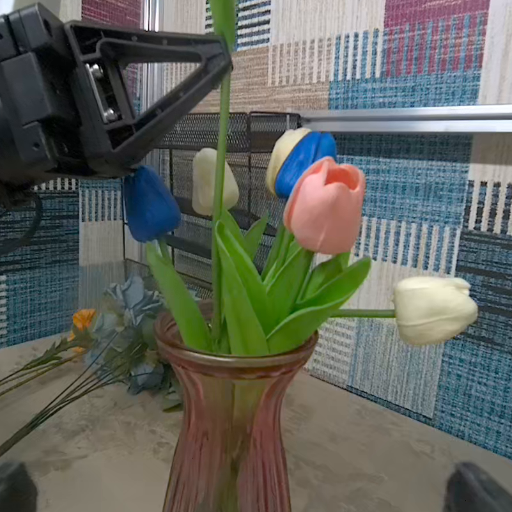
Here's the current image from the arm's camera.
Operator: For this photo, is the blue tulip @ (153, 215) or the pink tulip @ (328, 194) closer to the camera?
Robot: The pink tulip.
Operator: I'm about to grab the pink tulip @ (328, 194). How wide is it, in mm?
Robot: 32 millimeters.
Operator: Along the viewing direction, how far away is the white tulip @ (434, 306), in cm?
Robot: 22.8 centimeters.
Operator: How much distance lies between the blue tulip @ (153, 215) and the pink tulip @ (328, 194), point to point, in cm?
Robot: 12.0 centimeters.
